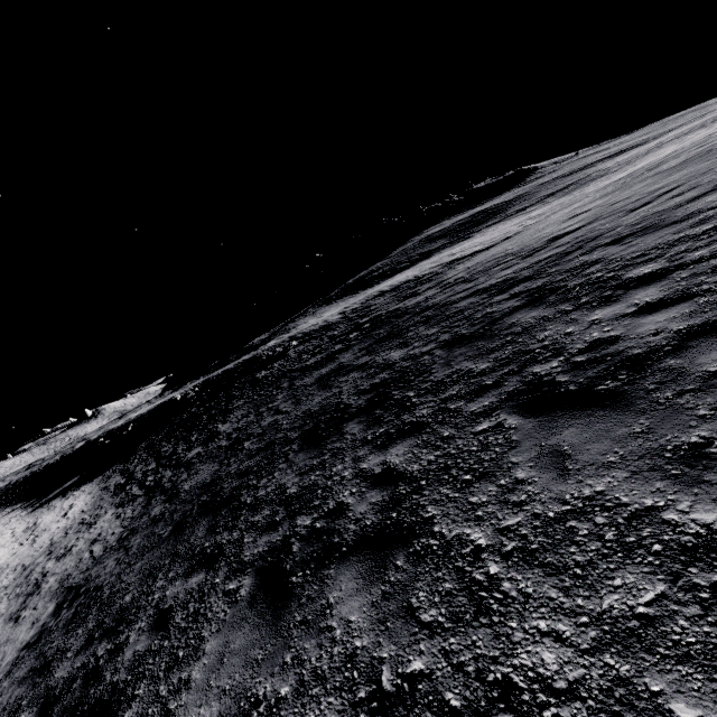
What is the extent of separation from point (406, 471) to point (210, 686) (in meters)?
3.06

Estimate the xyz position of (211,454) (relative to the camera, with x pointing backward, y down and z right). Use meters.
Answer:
(-14.30, 3.82, -5.88)

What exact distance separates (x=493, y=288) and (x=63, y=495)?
1143 inches

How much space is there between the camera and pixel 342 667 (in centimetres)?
291

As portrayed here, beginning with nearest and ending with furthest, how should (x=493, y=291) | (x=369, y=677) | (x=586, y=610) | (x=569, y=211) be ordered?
1. (x=586, y=610)
2. (x=369, y=677)
3. (x=493, y=291)
4. (x=569, y=211)

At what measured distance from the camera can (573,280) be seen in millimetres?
7230

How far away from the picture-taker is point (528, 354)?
220 inches

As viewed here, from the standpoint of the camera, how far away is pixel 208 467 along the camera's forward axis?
12.7 meters

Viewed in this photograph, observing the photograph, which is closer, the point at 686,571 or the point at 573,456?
the point at 686,571

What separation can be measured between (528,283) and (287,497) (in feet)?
24.2

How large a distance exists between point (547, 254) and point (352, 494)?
901 cm

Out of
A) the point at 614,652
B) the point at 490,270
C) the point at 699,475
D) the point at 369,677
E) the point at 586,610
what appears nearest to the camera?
the point at 614,652

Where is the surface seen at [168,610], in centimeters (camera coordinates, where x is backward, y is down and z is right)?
(-566, 397, -300)

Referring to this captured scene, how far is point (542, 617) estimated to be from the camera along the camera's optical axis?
2.30 m

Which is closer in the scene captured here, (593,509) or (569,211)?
(593,509)

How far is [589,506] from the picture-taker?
2.76 meters

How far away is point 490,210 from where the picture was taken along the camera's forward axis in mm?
49312

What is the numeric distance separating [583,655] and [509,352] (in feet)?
15.3

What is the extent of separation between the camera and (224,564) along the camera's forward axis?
5.84 meters

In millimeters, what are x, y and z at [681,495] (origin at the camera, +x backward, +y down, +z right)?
(-2420, 926, 2182)

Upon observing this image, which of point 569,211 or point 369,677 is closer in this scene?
point 369,677

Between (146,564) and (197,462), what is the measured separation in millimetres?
6552

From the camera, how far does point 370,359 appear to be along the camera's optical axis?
12.1 m
